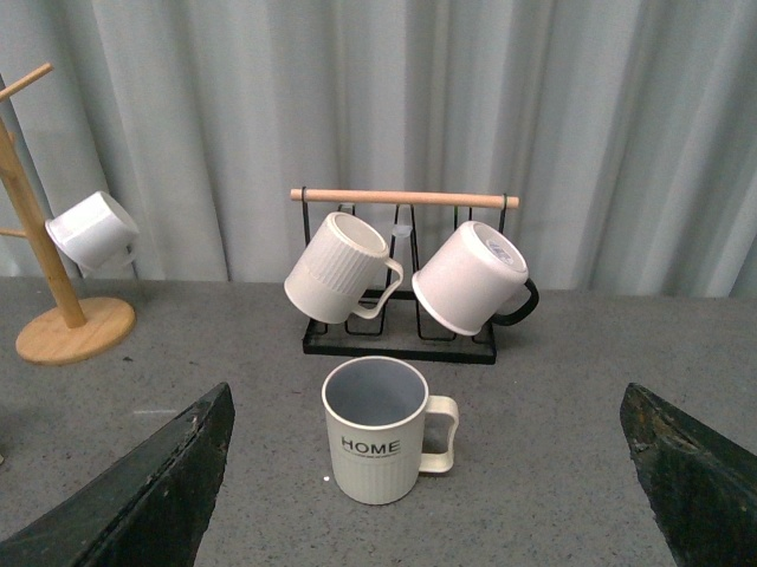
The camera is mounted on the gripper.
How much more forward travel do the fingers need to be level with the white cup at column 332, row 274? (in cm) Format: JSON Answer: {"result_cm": 34.9}
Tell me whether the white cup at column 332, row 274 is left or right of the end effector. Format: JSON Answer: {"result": "left"}
